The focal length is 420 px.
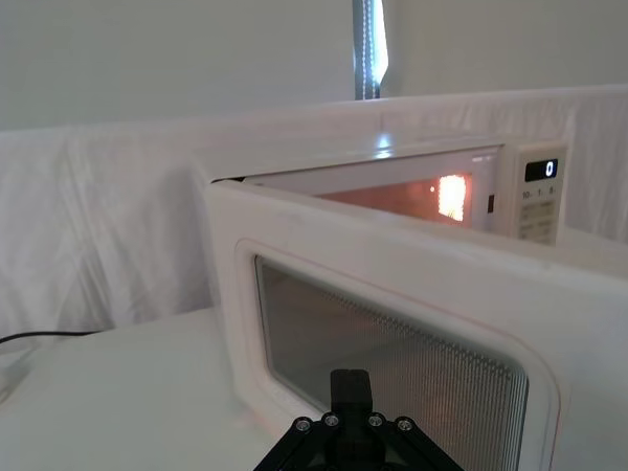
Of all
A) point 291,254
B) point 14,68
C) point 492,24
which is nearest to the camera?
point 291,254

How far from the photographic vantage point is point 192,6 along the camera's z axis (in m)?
0.80

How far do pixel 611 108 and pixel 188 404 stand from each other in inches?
44.23

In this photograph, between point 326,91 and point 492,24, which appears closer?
point 326,91

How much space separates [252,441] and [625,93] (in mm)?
1146

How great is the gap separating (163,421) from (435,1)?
1.05m

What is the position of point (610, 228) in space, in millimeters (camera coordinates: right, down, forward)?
(807, -18, 1097)

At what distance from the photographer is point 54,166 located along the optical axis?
24.29 inches

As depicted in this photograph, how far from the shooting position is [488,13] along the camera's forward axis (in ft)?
3.47

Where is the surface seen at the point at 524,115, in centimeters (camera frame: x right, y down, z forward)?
(46.4, -26.4, 89.5)

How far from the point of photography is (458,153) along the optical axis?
0.47 meters

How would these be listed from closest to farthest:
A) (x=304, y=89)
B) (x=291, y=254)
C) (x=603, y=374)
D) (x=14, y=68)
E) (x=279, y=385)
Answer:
(x=603, y=374)
(x=291, y=254)
(x=279, y=385)
(x=14, y=68)
(x=304, y=89)

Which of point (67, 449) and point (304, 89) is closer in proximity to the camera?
point (67, 449)

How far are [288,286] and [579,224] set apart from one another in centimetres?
100.6

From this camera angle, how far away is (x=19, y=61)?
71.7 centimetres

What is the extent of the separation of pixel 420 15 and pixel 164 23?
592 mm

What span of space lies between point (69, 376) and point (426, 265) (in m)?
0.53

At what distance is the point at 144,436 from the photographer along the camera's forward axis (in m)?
0.43

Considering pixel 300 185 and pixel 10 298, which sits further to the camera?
pixel 10 298

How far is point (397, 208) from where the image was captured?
482 mm

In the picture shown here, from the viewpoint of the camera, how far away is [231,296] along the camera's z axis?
0.40 m

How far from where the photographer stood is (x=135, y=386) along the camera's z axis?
511 mm

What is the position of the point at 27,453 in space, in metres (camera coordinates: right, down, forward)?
(-0.288, 0.220, 0.423)
